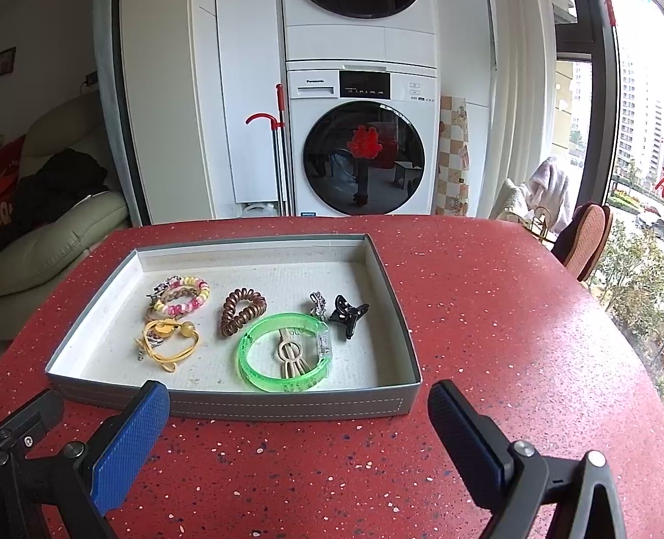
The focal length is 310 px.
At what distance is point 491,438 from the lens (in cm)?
6.5

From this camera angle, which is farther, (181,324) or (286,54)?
(286,54)

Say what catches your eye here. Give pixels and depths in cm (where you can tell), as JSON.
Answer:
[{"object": "green bangle", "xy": [286, 352]}, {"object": "red-handled mop", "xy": [276, 155], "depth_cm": 98.8}, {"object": "wicker chair", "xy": [586, 240]}, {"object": "yellow hair tie", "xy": [168, 342]}, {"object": "grey tray", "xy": [286, 407], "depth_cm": 17.7}, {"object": "brown coil hair tie", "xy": [243, 311]}]

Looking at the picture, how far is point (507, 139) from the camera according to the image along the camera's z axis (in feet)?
3.173

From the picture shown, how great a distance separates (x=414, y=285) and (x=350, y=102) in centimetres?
99.1

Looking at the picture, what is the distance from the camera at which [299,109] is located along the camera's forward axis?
1.070 m

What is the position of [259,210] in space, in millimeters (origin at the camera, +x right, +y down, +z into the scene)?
(-316, -265, 1330)

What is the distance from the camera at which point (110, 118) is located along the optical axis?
77.8cm

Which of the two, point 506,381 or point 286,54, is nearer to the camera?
point 506,381

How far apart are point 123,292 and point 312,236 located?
0.763ft

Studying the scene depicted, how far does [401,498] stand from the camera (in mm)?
142

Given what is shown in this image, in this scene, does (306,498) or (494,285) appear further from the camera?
(494,285)

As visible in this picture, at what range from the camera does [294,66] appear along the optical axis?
980 millimetres

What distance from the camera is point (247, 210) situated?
1331mm

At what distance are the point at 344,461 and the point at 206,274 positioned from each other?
261 mm

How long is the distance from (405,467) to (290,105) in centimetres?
119.0

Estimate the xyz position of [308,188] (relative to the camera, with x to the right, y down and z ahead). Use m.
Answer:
(-0.091, -0.337, 1.250)

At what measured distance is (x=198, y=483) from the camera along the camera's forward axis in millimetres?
142
